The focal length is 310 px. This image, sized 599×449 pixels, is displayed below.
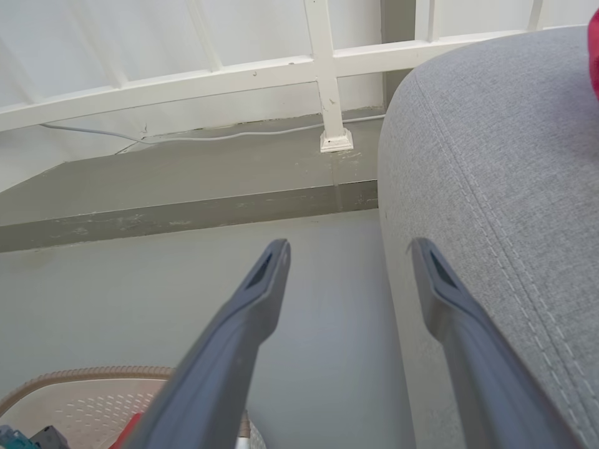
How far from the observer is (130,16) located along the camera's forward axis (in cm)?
73.7

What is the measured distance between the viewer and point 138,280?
0.61 m

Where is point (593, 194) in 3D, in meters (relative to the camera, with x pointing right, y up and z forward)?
(0.129, 0.013, 0.117)

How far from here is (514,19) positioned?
0.65 metres

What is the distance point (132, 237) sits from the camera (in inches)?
27.56

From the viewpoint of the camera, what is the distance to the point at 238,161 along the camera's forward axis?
70.1 centimetres

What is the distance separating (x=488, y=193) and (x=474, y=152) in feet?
0.12

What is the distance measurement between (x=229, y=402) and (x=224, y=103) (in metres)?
0.89

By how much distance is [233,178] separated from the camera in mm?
656

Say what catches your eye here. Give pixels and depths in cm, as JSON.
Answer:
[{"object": "white railing", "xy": [327, 69], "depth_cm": 55.5}]

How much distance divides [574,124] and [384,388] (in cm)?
35.6

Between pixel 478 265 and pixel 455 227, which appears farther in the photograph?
pixel 455 227

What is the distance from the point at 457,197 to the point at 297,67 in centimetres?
48.3

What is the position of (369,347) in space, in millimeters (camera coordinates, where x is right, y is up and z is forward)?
(97, -173, 420)

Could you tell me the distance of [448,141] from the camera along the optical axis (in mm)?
197

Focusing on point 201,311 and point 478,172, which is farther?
point 201,311

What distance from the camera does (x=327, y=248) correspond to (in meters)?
0.56

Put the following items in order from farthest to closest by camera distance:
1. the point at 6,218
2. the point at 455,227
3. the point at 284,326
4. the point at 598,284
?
the point at 6,218, the point at 284,326, the point at 455,227, the point at 598,284
